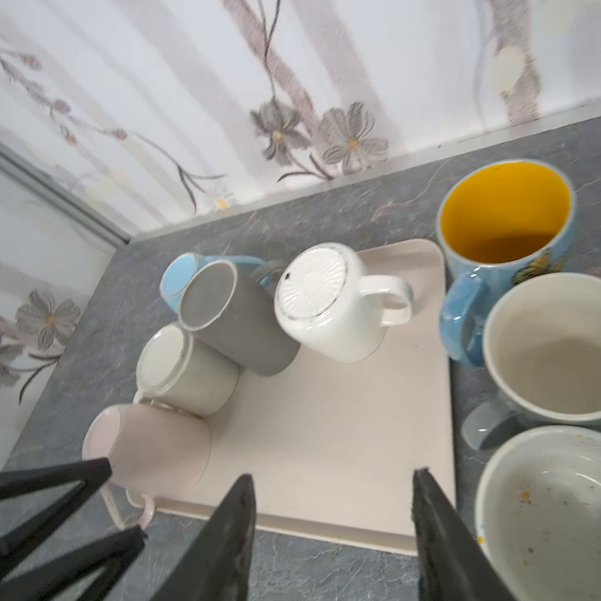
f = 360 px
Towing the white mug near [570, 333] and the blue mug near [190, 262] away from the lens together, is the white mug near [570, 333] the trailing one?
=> yes
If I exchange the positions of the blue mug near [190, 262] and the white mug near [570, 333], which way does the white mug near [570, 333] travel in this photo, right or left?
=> left
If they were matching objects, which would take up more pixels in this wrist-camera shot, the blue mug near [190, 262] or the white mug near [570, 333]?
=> the white mug
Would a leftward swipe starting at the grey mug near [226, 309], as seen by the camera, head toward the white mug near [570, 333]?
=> no
